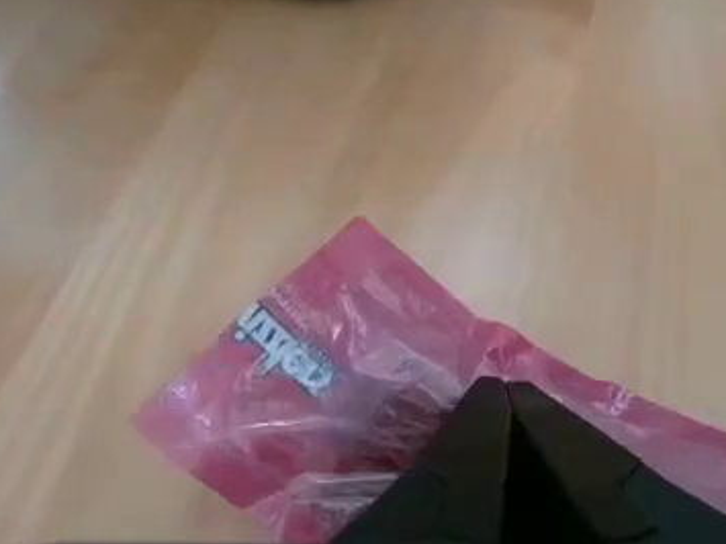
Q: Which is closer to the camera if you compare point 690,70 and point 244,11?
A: point 690,70
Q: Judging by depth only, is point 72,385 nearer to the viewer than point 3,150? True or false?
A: true
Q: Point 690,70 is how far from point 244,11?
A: 98 mm
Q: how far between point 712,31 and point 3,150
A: 145 mm
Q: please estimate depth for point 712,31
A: 127 mm
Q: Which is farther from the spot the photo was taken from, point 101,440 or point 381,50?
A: point 381,50
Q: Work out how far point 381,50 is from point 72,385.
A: 87 mm
